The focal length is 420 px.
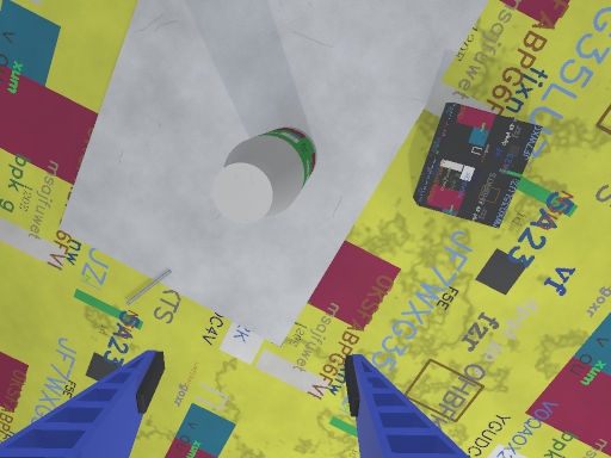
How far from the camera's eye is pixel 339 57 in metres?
0.319

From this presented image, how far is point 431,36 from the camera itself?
0.307 metres

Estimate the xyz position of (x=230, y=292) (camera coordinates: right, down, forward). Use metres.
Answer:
(-0.068, 0.058, 0.386)

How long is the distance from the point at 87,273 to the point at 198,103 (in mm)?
196

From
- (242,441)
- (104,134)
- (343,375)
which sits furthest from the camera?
(242,441)

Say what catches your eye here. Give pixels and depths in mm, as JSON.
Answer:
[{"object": "box", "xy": [475, 163], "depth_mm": 302}, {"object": "bottle", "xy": [255, 183], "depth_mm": 203}]

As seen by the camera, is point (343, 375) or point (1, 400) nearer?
point (343, 375)

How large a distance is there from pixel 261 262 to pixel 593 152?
0.275 m

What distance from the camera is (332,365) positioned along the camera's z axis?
1.308 ft

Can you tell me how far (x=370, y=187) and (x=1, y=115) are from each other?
0.321m

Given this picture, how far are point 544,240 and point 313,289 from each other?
0.194 metres

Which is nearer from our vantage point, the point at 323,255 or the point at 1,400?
the point at 323,255

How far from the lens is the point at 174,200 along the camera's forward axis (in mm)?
367

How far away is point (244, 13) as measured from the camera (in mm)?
317

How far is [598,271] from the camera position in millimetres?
345

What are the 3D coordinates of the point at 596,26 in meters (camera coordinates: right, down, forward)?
(0.203, -0.141, 0.296)

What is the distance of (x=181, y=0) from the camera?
32.0 centimetres

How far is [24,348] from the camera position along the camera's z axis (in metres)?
0.435
